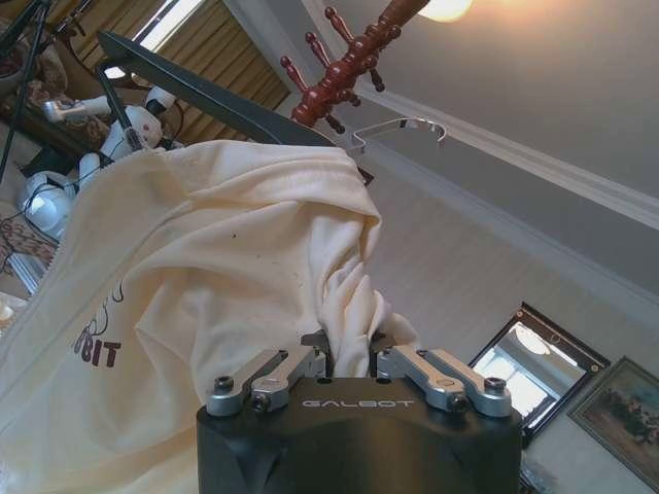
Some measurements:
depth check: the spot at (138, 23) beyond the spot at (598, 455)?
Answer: Yes
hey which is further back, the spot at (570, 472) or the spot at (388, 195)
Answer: The spot at (388, 195)
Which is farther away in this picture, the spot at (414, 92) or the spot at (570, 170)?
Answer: The spot at (414, 92)
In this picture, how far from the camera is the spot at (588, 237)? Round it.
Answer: 309 cm
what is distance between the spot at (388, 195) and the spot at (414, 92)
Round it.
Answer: 140 cm
